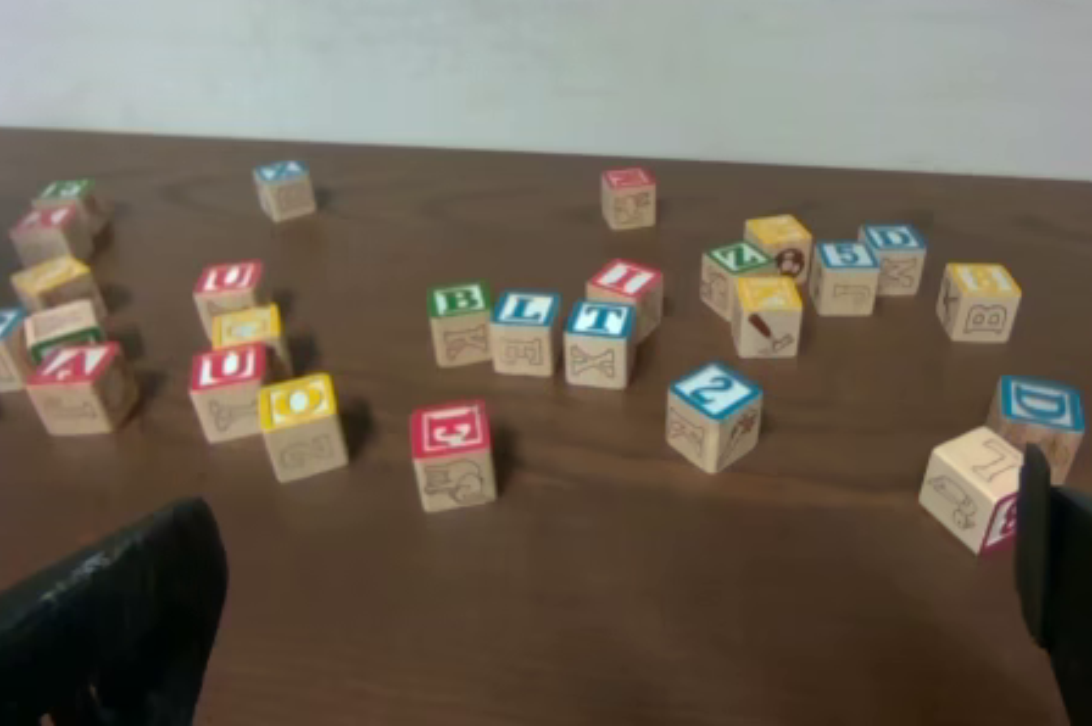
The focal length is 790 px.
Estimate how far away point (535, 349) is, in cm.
38.3
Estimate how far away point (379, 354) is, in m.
0.409
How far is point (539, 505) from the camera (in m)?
0.319
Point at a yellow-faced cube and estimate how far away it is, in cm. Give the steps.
Location: (981, 296)
Edges: (978, 264), (978, 342)
Size in pixels = 342 - 264 = 78 px
Actual size ≈ 4.1 cm
Depth = focal length * actual size / size in pixels = 790 * 4.1 / 78 = 41.5 cm
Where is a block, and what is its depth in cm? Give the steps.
Location: (452, 429)
Edges: (445, 406), (461, 505)
Size in pixels = sqrt((461 - 445)^2 + (505 - 406)^2) = 100 px
Actual size ≈ 4.0 cm
Depth = focal length * actual size / size in pixels = 790 * 4.0 / 100 = 31.6 cm
